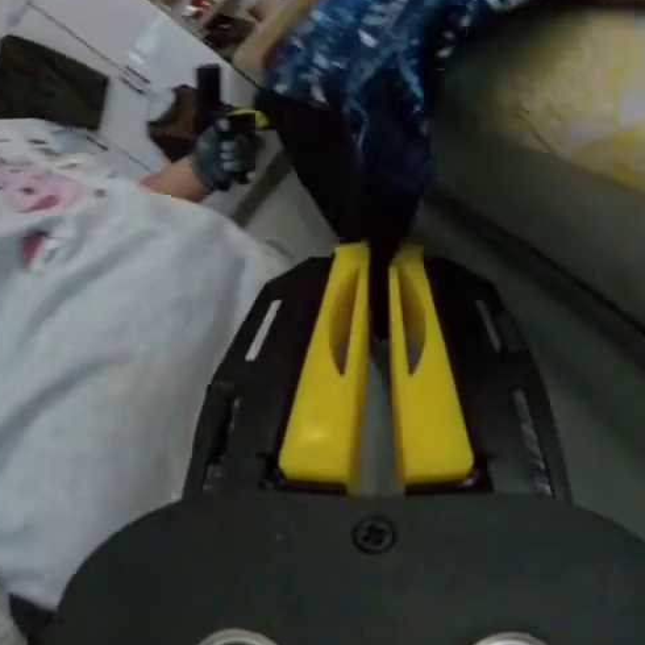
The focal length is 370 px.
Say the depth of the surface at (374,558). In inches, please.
1.9 in
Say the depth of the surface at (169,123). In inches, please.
82.2 in
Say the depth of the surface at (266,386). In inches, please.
3.1 in
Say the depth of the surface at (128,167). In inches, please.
91.1 in
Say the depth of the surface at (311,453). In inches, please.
2.7 in
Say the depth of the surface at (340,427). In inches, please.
2.8 in
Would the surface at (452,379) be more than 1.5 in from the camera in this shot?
yes
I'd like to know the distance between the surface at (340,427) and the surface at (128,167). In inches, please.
112.2 in
